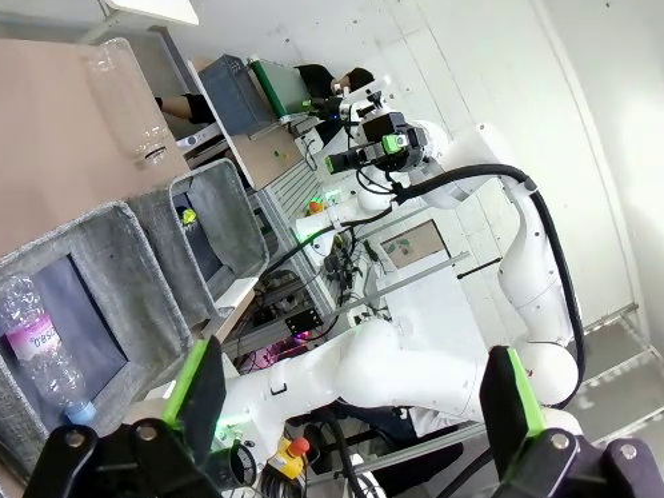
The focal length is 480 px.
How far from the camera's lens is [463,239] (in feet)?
12.29

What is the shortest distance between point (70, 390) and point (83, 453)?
0.42m

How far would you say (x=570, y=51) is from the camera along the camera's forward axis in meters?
3.00

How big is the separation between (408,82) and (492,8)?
866mm

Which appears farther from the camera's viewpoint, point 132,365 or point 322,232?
point 322,232

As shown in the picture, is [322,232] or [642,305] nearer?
[322,232]

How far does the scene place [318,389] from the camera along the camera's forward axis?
0.87 meters

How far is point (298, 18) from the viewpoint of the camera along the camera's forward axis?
3.33 meters

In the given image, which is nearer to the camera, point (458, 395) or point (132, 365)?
point (132, 365)

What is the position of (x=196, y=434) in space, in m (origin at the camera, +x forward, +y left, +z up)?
(0.120, 0.036, -0.050)

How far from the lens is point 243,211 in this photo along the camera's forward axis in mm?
918

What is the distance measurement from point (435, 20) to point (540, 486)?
12.014 feet

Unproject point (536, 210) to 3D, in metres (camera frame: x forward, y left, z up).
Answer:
(0.769, -0.347, 0.064)

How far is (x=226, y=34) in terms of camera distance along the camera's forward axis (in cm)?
343.9

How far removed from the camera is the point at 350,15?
3295mm

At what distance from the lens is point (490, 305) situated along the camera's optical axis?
3870 millimetres

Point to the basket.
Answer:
[223,222]

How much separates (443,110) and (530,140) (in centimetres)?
71.4
